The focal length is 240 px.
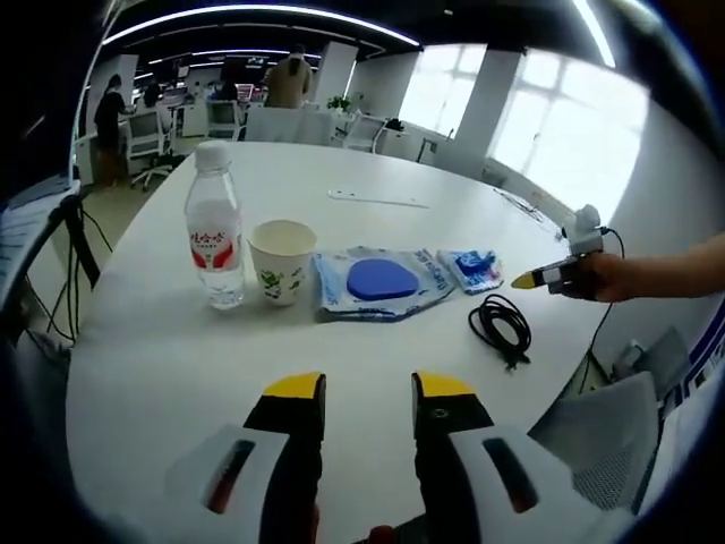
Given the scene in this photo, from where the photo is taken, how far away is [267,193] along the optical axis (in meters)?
0.48

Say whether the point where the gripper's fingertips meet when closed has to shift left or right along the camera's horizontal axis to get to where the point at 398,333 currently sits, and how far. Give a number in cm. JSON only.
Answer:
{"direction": "right", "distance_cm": 3.7}

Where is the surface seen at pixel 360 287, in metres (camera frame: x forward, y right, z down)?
(0.309, -0.011, 0.022)

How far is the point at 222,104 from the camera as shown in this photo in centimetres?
173.5

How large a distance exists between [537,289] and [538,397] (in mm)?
322

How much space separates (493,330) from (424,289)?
121mm

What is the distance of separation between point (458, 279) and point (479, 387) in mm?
192

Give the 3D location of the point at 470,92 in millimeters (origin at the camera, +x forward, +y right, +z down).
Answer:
(2549, 1479, -2596)

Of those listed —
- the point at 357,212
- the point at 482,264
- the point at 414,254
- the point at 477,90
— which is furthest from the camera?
the point at 477,90

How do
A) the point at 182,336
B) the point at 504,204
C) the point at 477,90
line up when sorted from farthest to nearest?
the point at 477,90 → the point at 504,204 → the point at 182,336

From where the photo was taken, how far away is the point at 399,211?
576mm

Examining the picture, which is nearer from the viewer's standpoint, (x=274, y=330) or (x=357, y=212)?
(x=274, y=330)

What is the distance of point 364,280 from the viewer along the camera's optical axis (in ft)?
1.05

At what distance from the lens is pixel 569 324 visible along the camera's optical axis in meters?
0.40

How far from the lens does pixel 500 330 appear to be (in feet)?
1.08

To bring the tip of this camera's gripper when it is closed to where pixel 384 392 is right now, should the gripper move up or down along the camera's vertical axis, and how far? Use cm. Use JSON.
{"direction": "down", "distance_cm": 7.0}

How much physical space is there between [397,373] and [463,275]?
0.22 m

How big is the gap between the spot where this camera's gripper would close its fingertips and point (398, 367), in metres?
0.13

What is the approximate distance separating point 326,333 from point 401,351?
8.6 cm

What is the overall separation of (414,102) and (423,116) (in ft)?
1.55

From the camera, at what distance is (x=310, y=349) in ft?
0.76

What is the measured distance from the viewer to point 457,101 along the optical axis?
9.233 feet

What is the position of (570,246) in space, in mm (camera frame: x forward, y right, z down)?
(275, 314, -37)

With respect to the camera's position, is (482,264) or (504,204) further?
(504,204)

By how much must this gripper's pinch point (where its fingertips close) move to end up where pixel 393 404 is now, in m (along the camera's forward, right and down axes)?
(0.081, 0.026, 0.079)

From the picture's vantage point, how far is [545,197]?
193.7cm

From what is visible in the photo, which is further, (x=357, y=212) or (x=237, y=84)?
(x=237, y=84)
